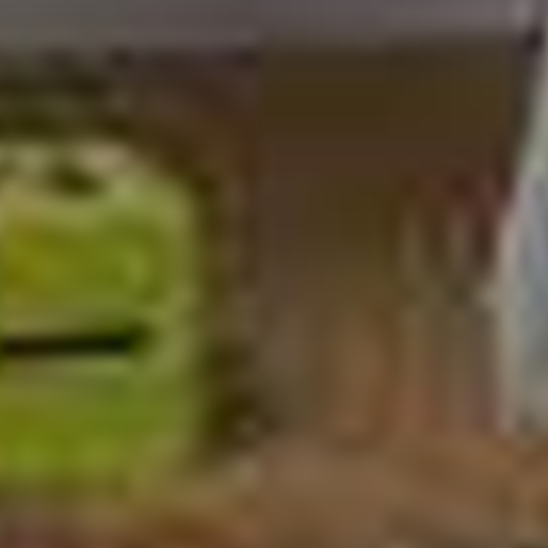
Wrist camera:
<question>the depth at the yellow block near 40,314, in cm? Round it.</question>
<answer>That's 20cm.</answer>
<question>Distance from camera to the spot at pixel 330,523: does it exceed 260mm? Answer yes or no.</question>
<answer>no</answer>
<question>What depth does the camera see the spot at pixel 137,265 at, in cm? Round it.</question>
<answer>It's 20cm away.</answer>
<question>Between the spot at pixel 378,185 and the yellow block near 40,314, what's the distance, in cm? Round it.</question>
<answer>I'd say 16cm.</answer>
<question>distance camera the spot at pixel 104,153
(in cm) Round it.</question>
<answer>The camera is 22cm from the spot at pixel 104,153.</answer>
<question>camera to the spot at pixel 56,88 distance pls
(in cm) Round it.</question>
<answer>The depth is 43cm.</answer>
